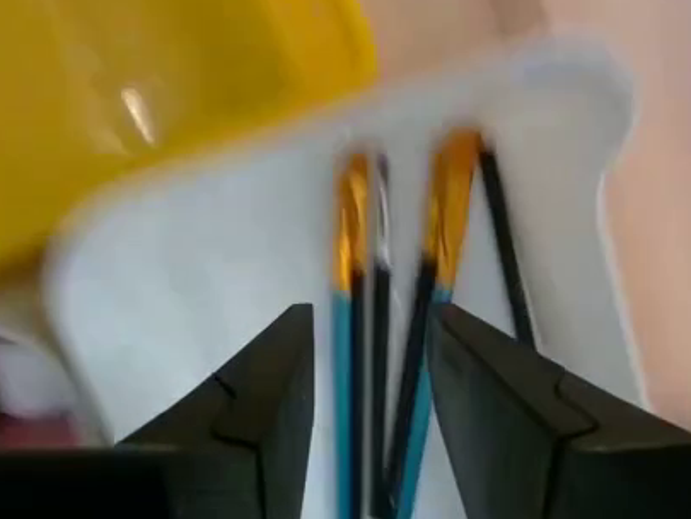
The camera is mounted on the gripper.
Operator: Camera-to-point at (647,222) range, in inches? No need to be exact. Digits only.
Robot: 9
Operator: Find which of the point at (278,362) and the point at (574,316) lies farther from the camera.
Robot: point at (574,316)
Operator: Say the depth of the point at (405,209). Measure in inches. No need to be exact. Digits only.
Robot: 8
